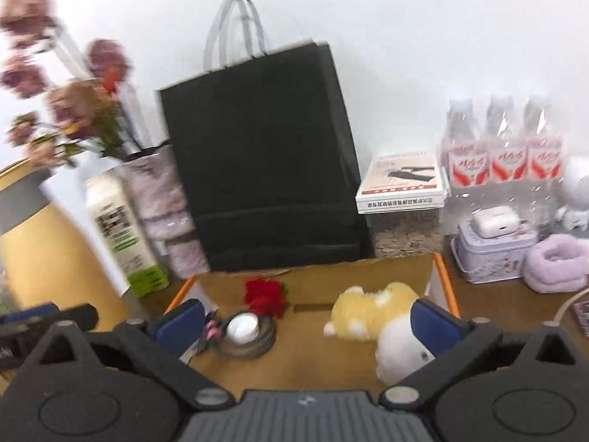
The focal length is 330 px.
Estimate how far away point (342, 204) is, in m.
0.405
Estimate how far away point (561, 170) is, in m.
0.365
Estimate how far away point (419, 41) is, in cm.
37.6
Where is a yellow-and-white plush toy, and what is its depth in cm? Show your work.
Pixel: (359, 313)
Edge pixels: (368, 292), (374, 340)
Apparent size = sqrt((374 - 368)^2 + (340 - 292)^2) = 48 px
Real size: about 5.2 cm
Distance from the camera = focal length * real size / apparent size = 330 * 5.2 / 48 = 35.8 cm
